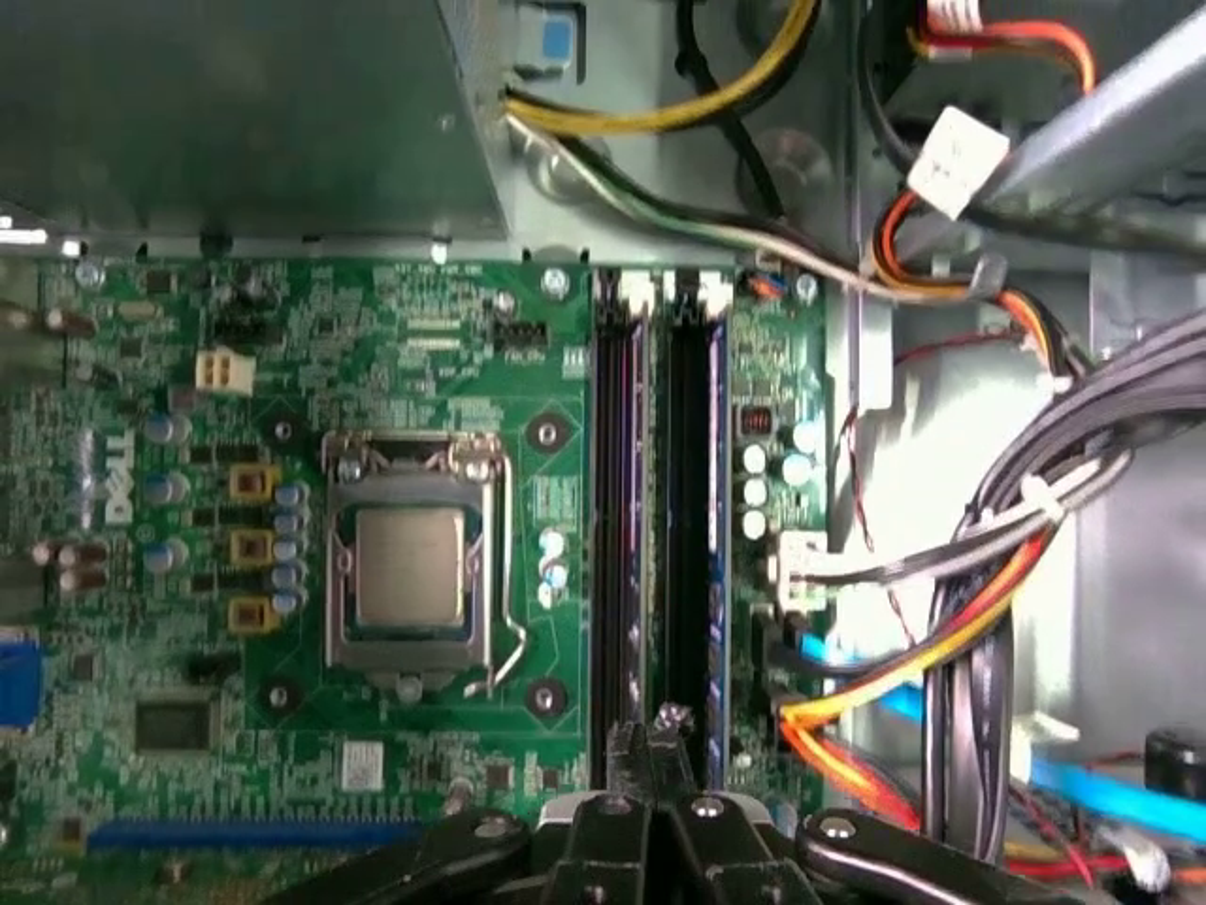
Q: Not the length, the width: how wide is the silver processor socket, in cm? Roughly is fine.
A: 3 cm
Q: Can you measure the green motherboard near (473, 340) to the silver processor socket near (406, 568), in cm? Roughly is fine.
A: 7 cm
